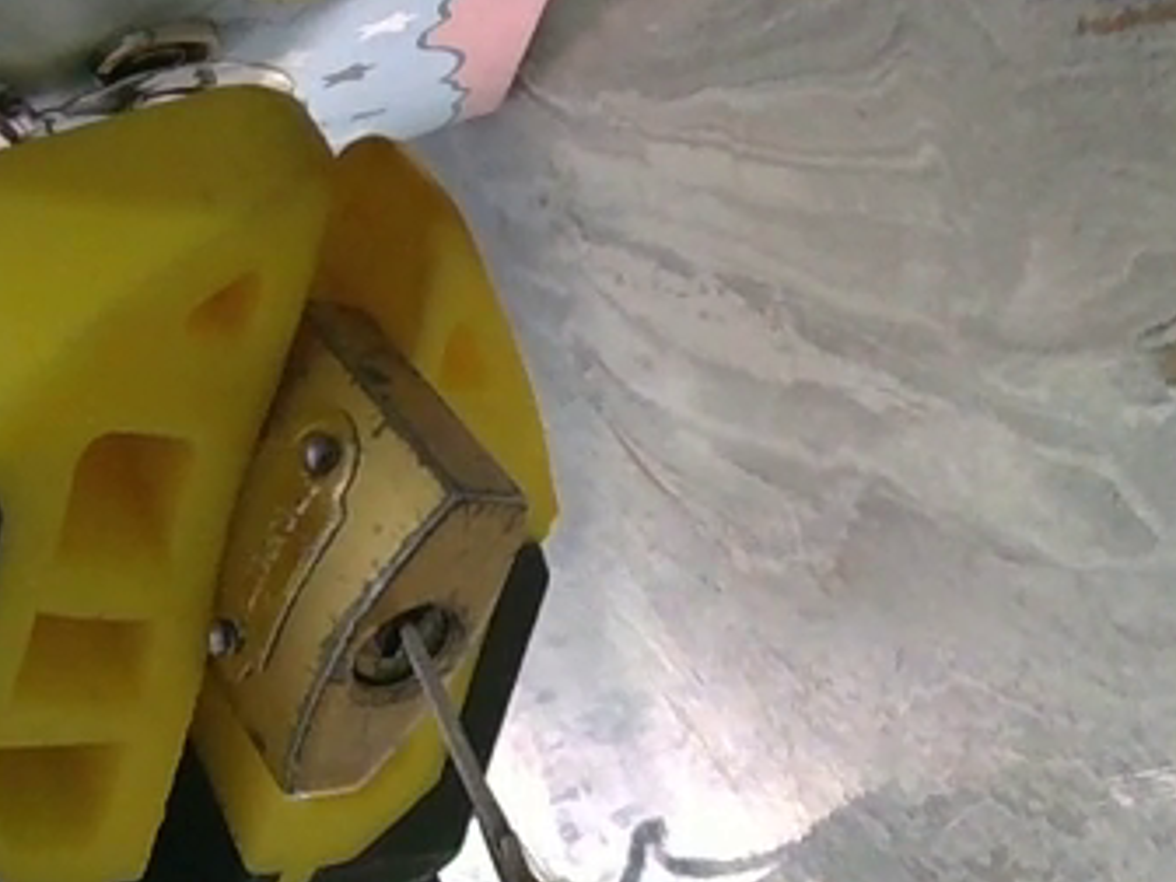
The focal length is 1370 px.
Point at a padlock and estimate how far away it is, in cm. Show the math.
Location: (348, 603)
Edges: (287, 795), (431, 386)
Apparent span = sqrt((431 - 287)^2 + (795 - 386)^2) = 434 px
Real span: about 3.3 cm
Depth = focal length * real span / apparent span = 1370 * 3.3 / 434 = 10.4 cm
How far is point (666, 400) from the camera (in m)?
0.189
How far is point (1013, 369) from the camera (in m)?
0.105
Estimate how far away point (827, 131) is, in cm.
11.9
